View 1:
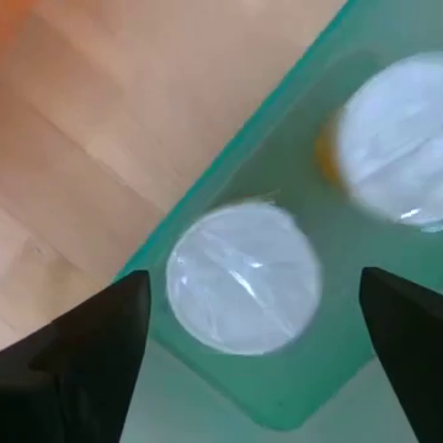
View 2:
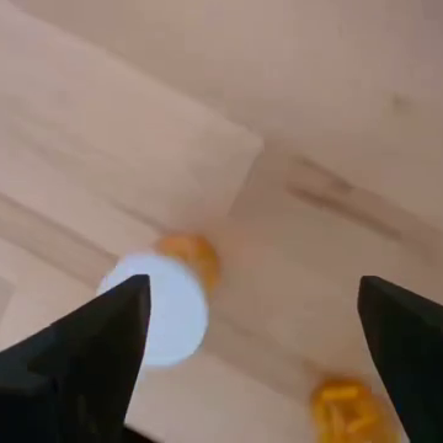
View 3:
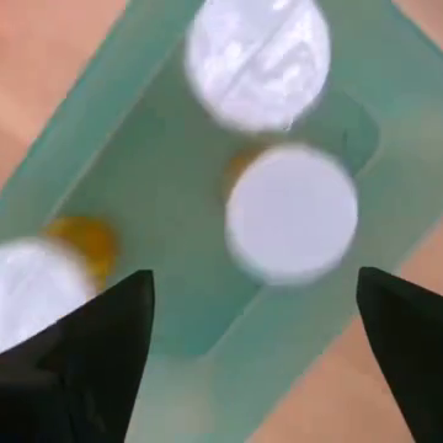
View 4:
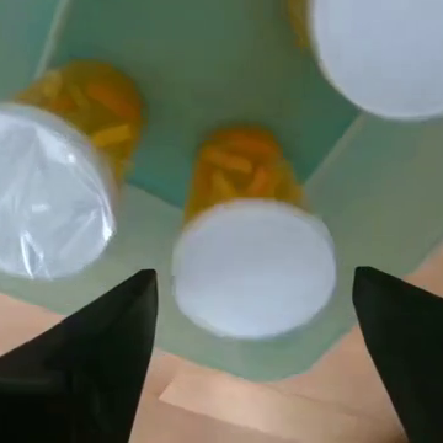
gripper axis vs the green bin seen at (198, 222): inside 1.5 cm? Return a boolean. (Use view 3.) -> False
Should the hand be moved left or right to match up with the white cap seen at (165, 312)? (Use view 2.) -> Left
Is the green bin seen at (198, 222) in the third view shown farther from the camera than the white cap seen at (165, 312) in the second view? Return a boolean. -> True
